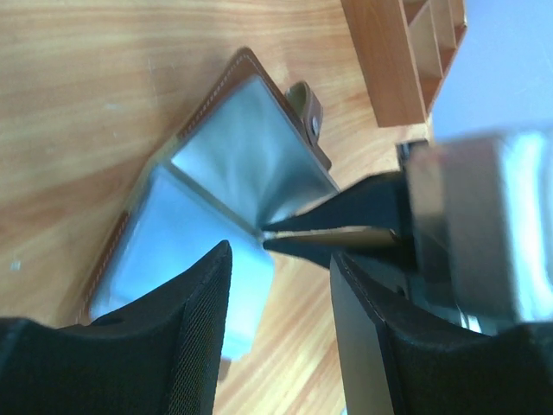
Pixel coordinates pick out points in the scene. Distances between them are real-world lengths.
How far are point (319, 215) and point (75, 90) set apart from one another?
12.0 centimetres

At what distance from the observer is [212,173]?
19.2cm

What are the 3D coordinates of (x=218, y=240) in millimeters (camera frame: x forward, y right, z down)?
(196, -30, 17)

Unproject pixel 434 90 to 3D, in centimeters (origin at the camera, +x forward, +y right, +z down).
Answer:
(39.5, 16.9, -12.5)

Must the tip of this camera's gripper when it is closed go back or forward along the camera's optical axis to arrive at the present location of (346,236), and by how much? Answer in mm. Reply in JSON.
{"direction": "forward", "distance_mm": 58}

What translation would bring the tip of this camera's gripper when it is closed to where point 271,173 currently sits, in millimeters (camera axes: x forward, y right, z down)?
(60, -5, -39)

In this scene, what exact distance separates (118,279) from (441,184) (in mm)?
130

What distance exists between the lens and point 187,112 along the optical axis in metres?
0.20

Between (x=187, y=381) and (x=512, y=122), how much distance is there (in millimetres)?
620

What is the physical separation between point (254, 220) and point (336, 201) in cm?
5.9

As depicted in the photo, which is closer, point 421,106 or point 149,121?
point 149,121

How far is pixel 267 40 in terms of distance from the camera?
0.25 m

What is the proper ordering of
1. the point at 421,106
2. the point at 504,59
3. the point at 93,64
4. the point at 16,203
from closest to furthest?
1. the point at 16,203
2. the point at 93,64
3. the point at 421,106
4. the point at 504,59

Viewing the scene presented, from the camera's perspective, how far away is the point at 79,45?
0.15 metres

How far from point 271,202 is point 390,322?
145 mm

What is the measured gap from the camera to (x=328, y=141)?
312mm

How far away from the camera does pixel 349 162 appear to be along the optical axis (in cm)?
34.1

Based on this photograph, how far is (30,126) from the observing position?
5.53 inches

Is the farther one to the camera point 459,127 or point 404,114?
point 459,127

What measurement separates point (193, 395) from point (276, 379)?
0.19 metres

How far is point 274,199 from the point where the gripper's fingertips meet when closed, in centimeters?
7.4

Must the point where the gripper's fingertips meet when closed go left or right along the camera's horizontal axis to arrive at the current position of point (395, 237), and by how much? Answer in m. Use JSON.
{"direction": "right", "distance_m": 0.057}

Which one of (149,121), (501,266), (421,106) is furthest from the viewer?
(421,106)

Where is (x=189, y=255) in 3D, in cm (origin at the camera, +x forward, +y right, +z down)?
(18.1, -4.2, 2.3)

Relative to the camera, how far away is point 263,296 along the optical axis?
21.9 centimetres

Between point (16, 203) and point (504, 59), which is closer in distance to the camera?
point (16, 203)

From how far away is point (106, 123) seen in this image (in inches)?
6.41
